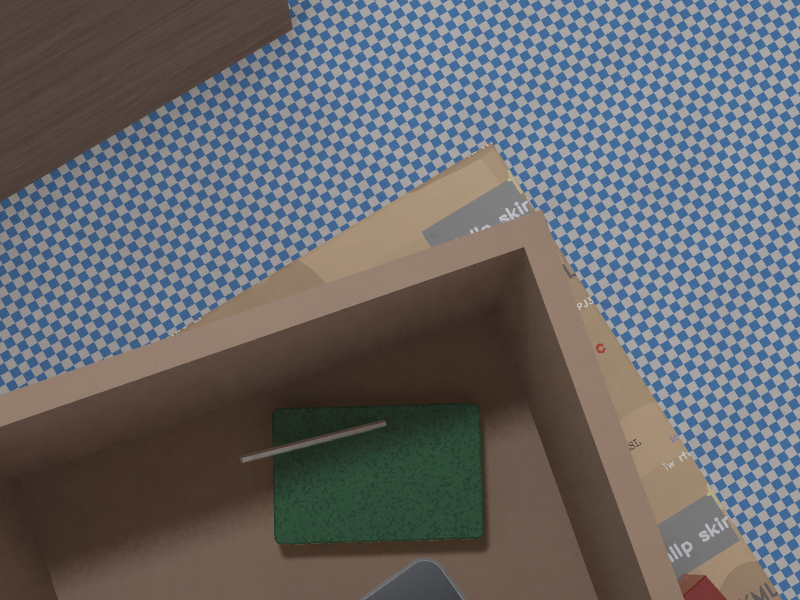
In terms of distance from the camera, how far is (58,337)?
167.2cm

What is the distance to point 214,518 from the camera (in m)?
0.987

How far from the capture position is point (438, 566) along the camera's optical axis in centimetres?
86.0

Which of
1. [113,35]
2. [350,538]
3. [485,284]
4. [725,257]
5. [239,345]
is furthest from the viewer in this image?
[725,257]

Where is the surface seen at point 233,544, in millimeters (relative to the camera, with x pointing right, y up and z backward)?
(-90, -132, -985)

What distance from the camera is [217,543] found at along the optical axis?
985 millimetres

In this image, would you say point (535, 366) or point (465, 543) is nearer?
point (535, 366)

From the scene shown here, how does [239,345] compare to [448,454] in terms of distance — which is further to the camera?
[448,454]

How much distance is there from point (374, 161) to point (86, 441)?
0.802 m

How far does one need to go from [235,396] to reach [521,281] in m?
0.199

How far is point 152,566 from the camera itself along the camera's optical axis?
98.3cm

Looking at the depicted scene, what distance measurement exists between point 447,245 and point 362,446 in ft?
0.683

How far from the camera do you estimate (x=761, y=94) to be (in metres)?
1.708

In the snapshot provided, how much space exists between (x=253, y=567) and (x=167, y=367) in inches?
9.22

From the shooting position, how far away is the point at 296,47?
1712 mm

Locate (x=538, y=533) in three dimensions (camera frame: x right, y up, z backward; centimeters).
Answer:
(7.5, -12.6, -98.7)

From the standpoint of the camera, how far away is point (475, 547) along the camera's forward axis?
3.233 feet
